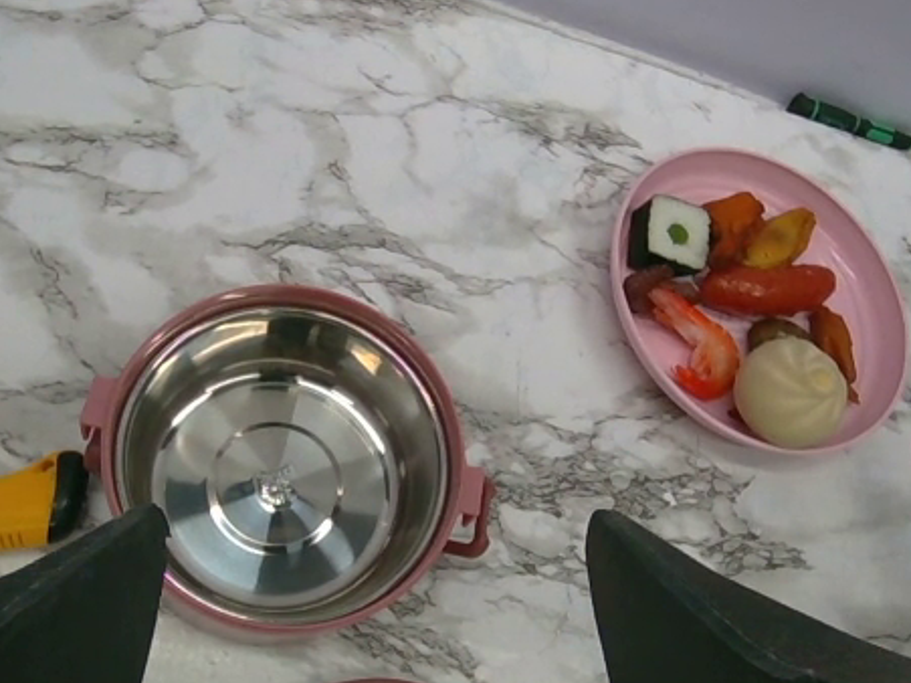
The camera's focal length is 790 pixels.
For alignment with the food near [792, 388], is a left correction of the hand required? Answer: nope
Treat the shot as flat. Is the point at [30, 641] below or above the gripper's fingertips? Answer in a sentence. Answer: The point at [30, 641] appears below the gripper's fingertips in the shot.
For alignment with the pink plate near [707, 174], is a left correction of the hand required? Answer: nope
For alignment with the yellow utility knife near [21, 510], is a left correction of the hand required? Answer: yep
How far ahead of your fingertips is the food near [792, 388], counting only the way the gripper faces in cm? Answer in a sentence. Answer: Counting only the direction the gripper points, the food near [792, 388] is ahead of the jaw tips by 19.4 cm.
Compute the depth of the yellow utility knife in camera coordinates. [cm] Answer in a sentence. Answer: The yellow utility knife lies at roughly 32.1 cm from the camera.
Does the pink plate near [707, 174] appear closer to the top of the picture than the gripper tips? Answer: Yep.
